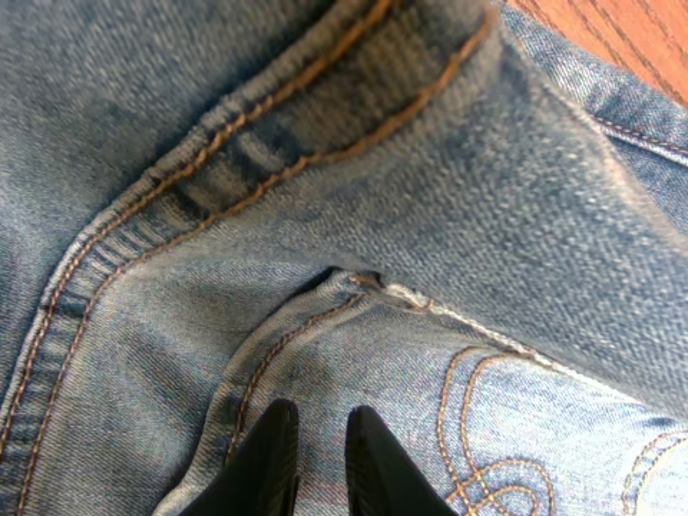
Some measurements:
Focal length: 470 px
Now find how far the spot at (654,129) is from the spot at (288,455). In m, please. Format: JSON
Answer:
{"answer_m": 0.124}
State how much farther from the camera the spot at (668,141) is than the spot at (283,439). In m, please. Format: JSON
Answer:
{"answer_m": 0.052}
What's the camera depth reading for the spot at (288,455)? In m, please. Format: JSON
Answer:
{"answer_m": 0.078}
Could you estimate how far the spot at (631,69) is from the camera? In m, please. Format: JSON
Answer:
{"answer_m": 0.128}
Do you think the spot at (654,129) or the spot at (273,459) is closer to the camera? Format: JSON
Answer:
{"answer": "spot at (273,459)"}
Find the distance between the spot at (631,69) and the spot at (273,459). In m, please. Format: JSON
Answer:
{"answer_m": 0.134}
